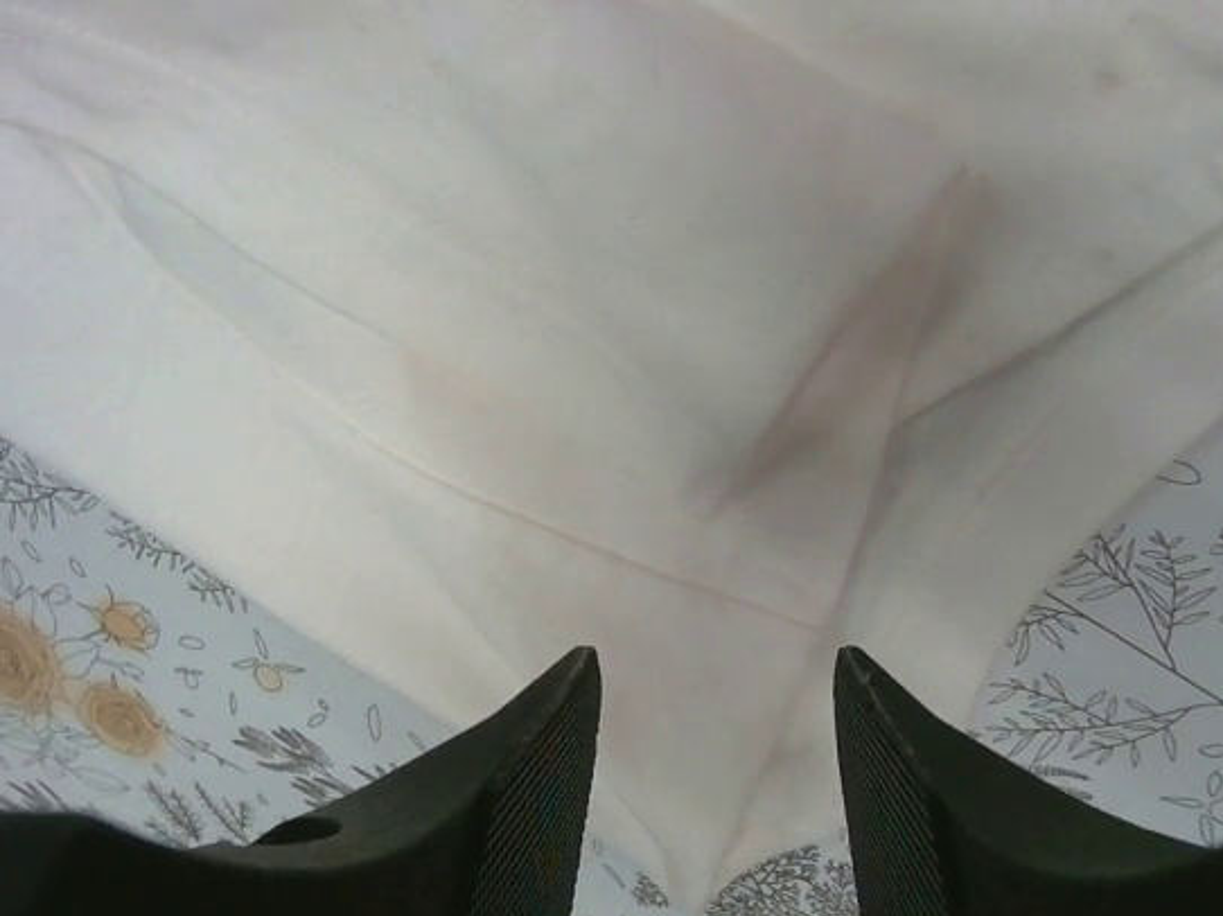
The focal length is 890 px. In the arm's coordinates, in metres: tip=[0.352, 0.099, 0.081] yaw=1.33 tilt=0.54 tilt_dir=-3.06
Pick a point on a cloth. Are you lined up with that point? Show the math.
Cloth: pixel (513, 328)
Spot straight below the gripper: (770, 537)
Gap right in the image ≈ -0.058 m
Gap up in the image ≈ 0.048 m
Image right, in the arm's axes = (cos(yaw), sin(yaw)) = (cos(1.33), sin(1.33)) = (0.238, 0.971)
Image up, in the arm's axes = (-sin(yaw), cos(yaw)) = (-0.971, 0.238)
Move = gap right × image right + gap up × image up = -0.058 × (0.238, 0.971) + 0.048 × (-0.971, 0.238) = (-0.060, -0.045) m
Target = tip + move = (0.352, 0.099) + (-0.060, -0.045) = (0.292, 0.054) m
Distance to move = √((-0.060)² + (-0.045)²) = 0.075 m
Lined up (within 0.02 m)? 0.075 ≥ 0.02, so no
